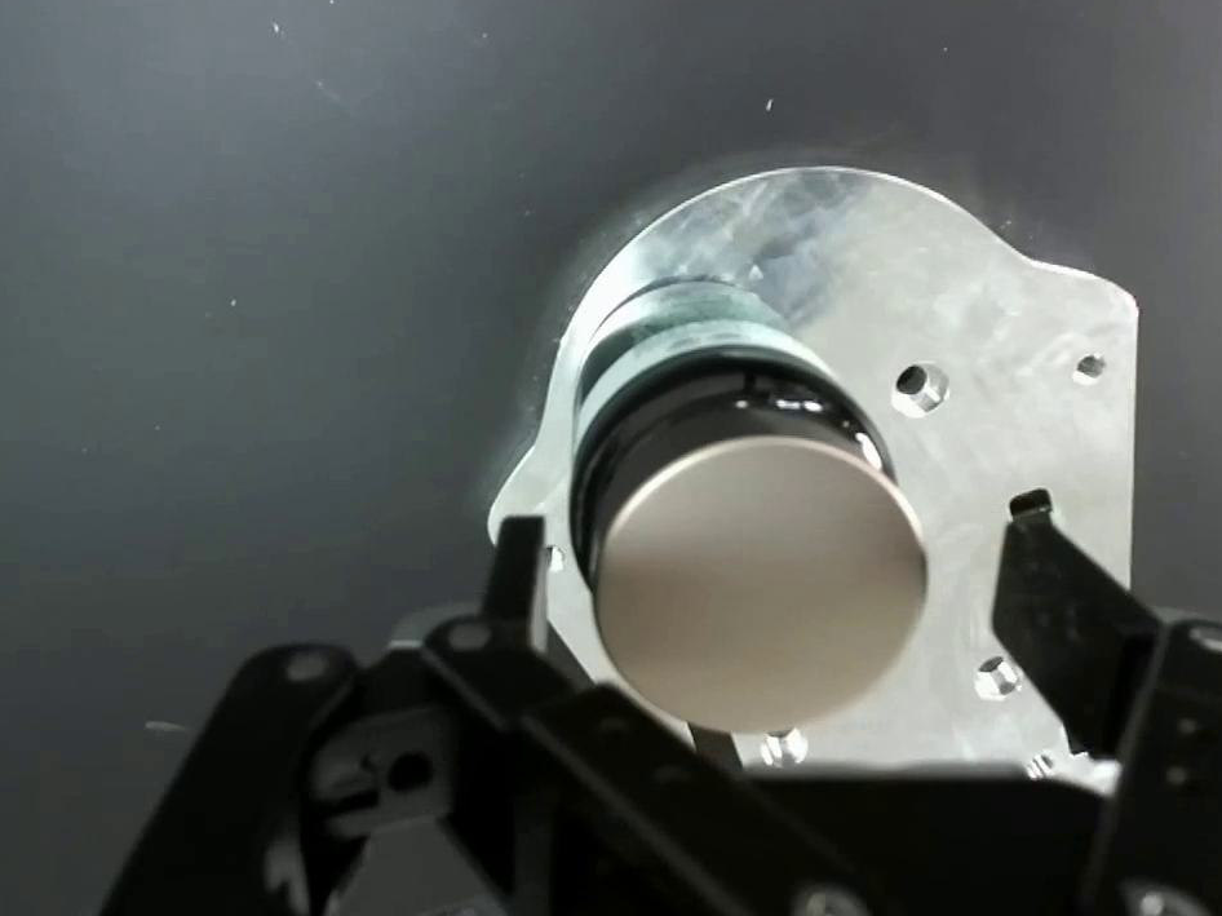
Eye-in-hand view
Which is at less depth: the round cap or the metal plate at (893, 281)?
The round cap
